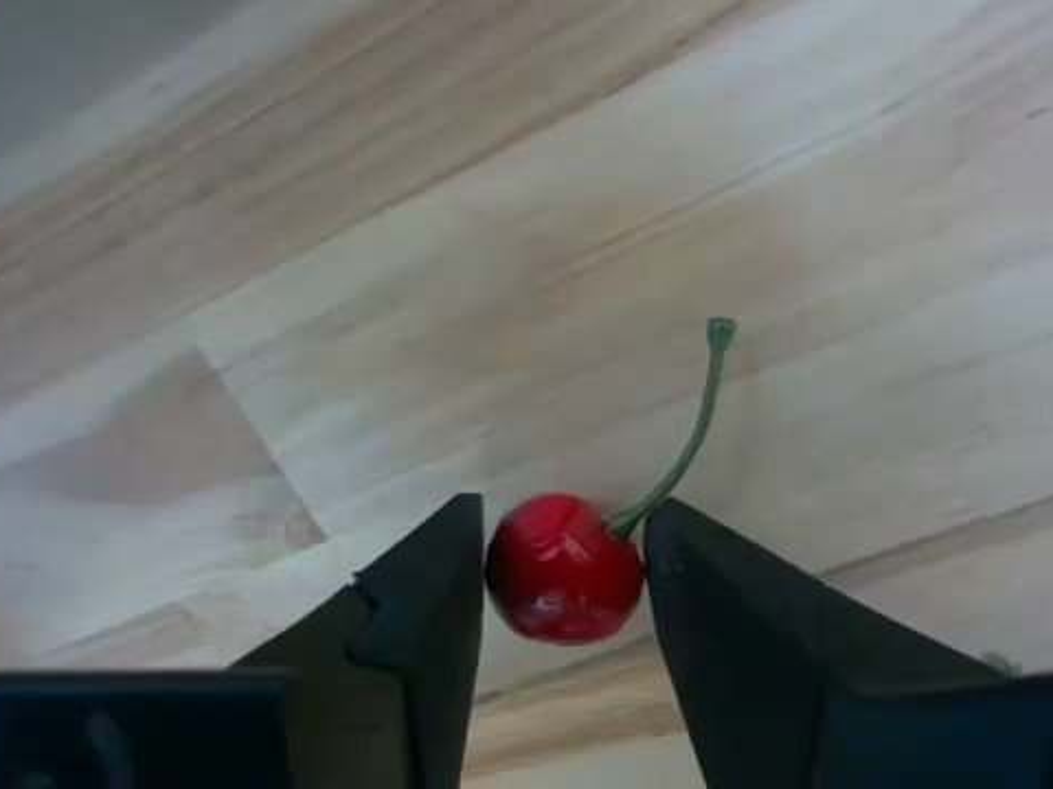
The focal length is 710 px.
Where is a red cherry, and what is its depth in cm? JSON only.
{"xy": [562, 566], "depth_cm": 10.1}
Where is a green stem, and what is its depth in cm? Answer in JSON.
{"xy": [722, 327], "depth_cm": 10.0}
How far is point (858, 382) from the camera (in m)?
0.103
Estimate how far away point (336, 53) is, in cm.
9.1
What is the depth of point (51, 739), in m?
0.035
